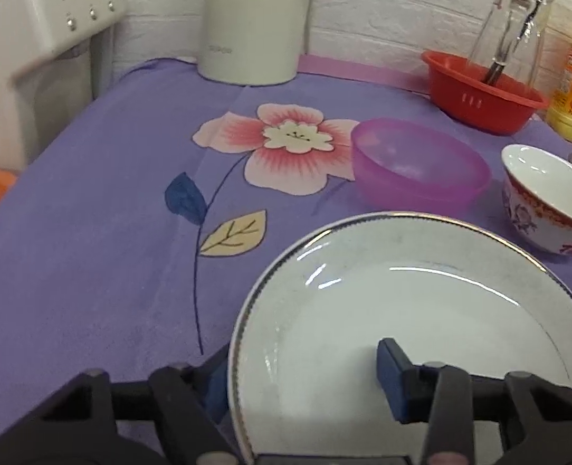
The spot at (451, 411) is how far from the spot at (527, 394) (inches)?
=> Estimated: 0.9 in.
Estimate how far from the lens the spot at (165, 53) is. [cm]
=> The camera is 54.1 cm from the spot at (165, 53).
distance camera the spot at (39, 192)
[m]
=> The depth is 0.242 m.
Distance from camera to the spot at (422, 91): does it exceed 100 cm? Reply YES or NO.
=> NO
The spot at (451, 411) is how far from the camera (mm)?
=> It's about 73 mm away.
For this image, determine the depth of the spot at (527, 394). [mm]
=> Approximately 75 mm.
